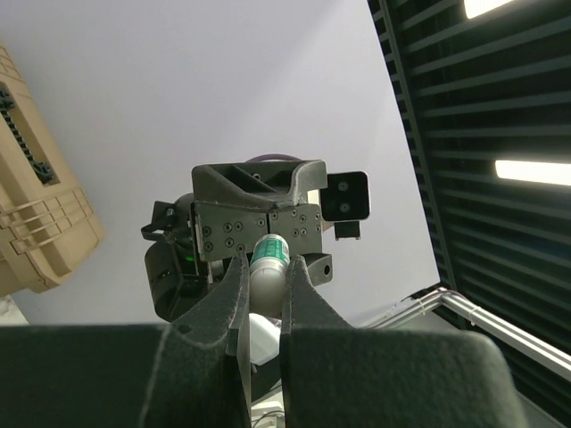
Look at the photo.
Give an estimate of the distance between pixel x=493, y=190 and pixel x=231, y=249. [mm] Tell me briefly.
Estimated: 2532 mm.
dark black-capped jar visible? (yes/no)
No.
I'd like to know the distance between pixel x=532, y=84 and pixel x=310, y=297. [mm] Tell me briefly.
They're about 2207 mm apart.
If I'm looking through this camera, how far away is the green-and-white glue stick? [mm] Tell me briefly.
Roughly 150 mm from the viewpoint.
